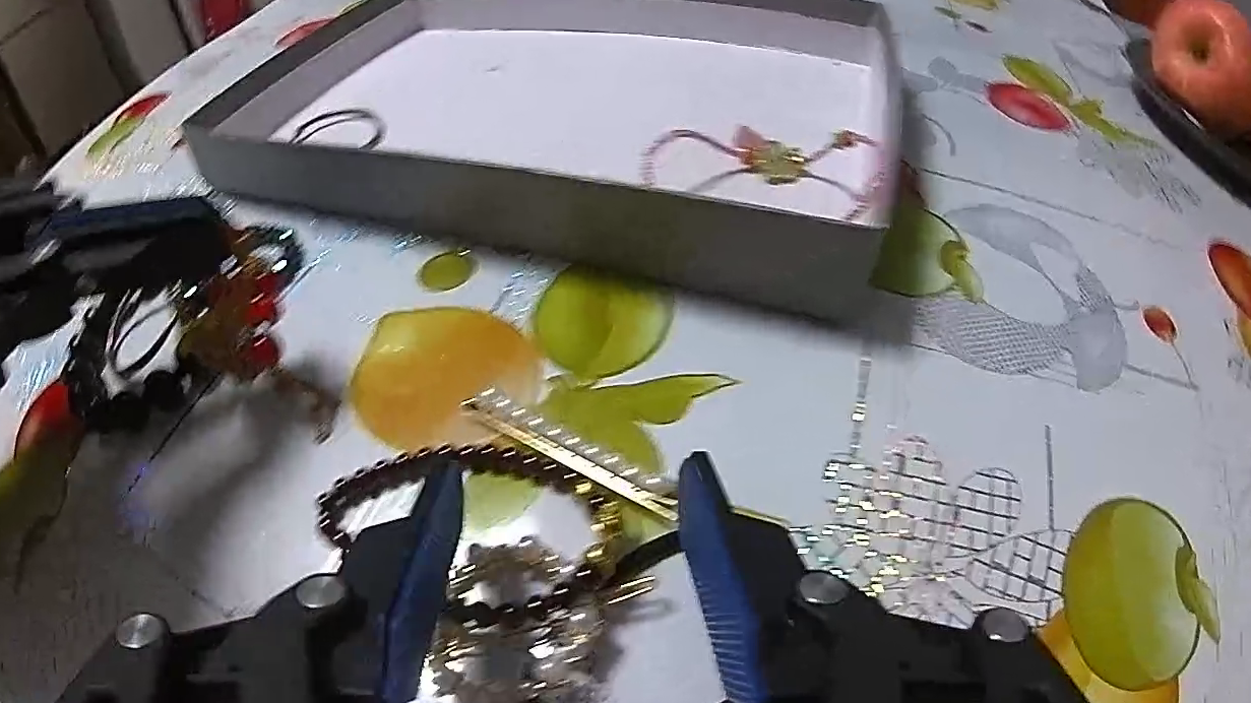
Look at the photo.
**Question:** Judging by the image, how wide do you think the orange at (433, 358) is?
**Answer:** Approx. 0.057 m

**Question:** Find the distance between the orange at (433, 358) and the grey shallow box at (755, 253).
**Answer:** Approx. 0.096 m

**Question:** Estimate the distance from the camera to the grey shallow box at (755, 253).
**Answer:** Approx. 0.163 m

